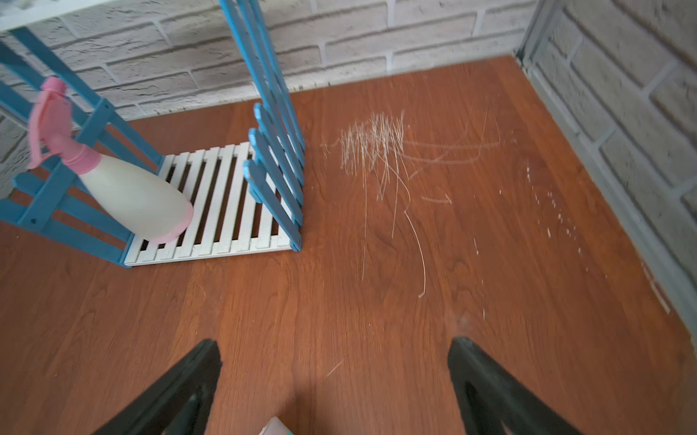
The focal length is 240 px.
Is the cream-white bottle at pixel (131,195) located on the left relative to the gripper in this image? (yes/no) yes
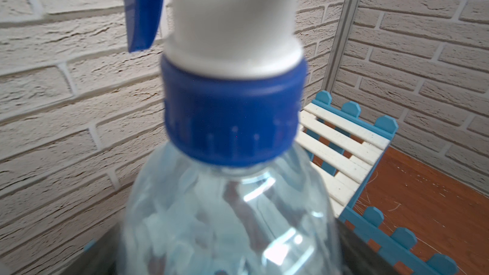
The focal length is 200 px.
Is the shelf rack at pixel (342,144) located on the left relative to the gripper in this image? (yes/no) no
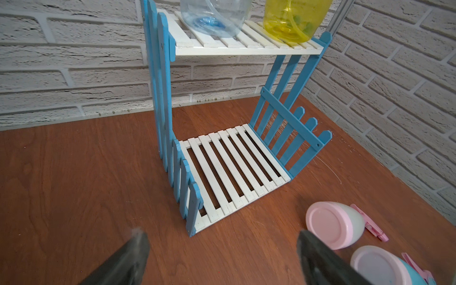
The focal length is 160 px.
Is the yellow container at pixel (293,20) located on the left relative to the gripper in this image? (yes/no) no
